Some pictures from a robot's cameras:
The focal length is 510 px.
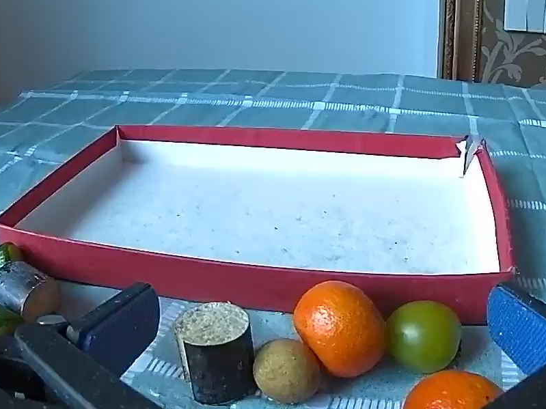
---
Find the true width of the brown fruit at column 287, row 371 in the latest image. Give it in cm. 2.9
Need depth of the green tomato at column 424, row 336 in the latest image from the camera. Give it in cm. 21.5
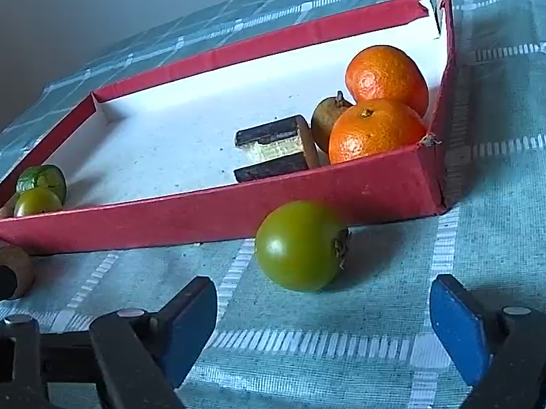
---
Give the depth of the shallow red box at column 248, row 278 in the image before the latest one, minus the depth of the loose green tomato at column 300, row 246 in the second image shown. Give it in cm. 7.8
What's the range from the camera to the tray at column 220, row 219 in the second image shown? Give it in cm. 22.6
